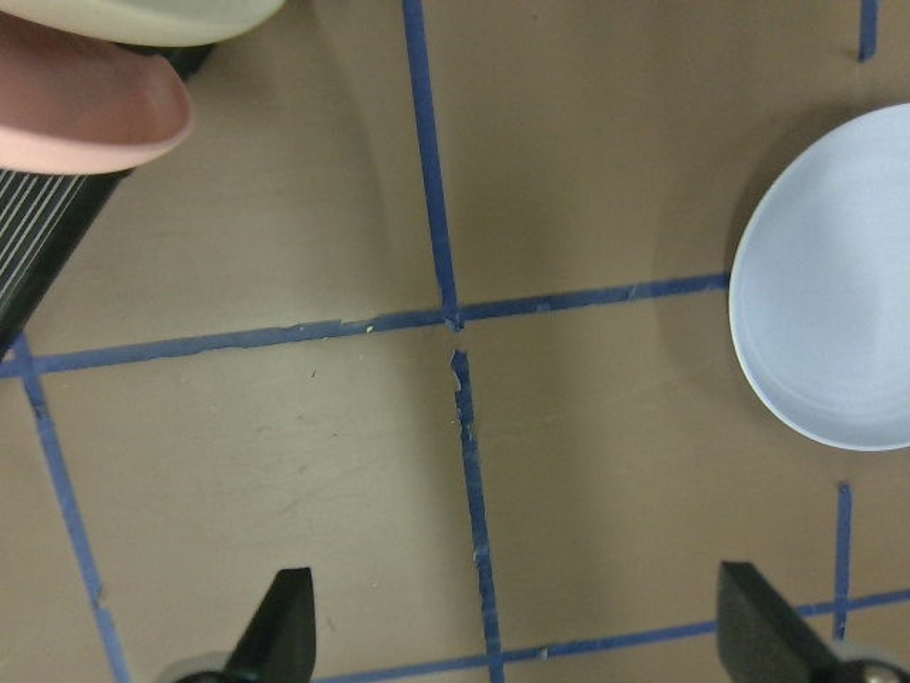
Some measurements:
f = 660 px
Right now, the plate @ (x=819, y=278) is 32 cm from the gripper tips.
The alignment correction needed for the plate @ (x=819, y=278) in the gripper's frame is 20 cm to the right and 7 cm up.
